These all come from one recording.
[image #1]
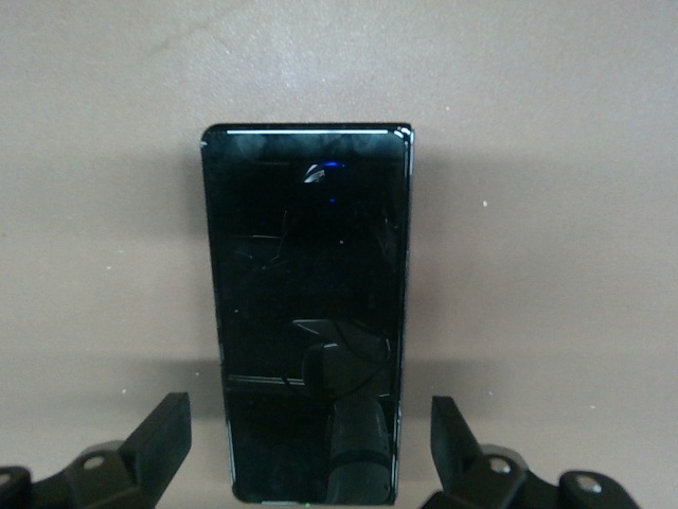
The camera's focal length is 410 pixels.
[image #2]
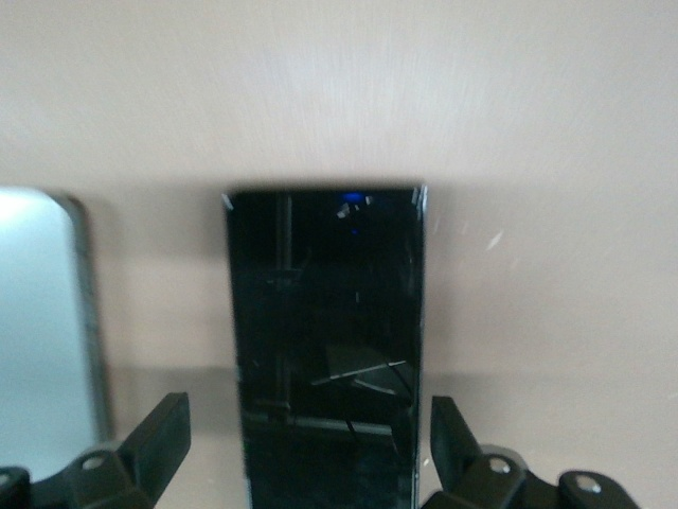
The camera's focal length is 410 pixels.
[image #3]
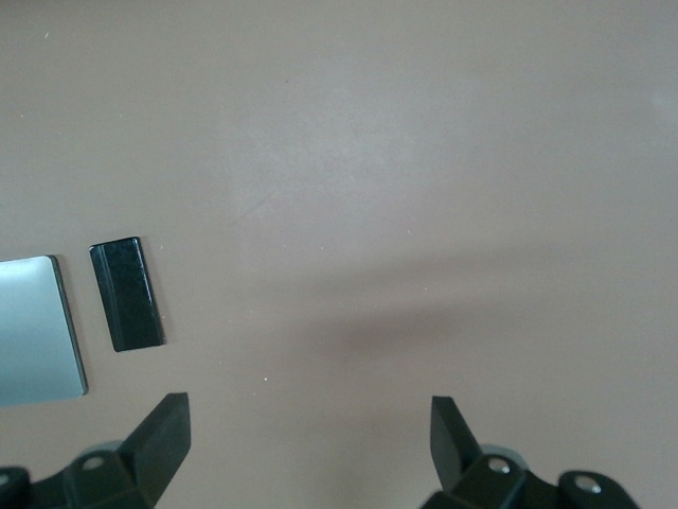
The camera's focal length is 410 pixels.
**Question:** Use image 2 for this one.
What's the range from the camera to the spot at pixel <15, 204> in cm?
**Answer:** 14.8

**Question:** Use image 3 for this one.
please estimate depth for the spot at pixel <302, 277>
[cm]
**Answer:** 56.2

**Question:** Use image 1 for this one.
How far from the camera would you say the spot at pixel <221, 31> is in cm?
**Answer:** 13.4

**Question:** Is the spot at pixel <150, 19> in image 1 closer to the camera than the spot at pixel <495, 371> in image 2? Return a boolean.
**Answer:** True

